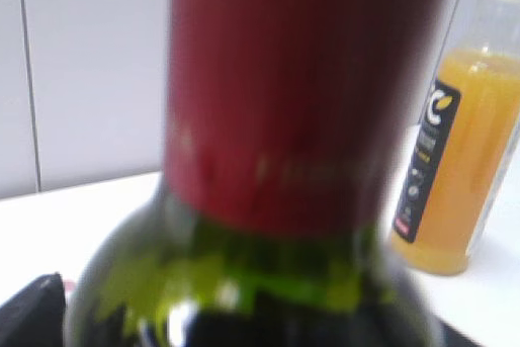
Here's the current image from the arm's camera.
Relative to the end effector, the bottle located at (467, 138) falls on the right.
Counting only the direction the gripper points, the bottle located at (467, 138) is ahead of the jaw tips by 0.18 meters.
